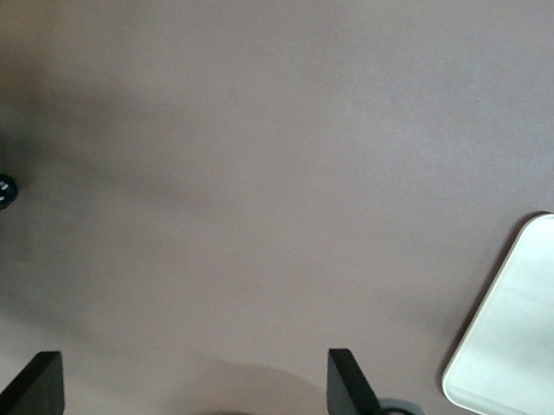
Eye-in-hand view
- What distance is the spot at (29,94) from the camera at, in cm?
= 49.3
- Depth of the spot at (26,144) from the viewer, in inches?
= 20.0
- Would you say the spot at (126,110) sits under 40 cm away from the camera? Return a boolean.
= false
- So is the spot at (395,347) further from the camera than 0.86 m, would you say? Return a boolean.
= false
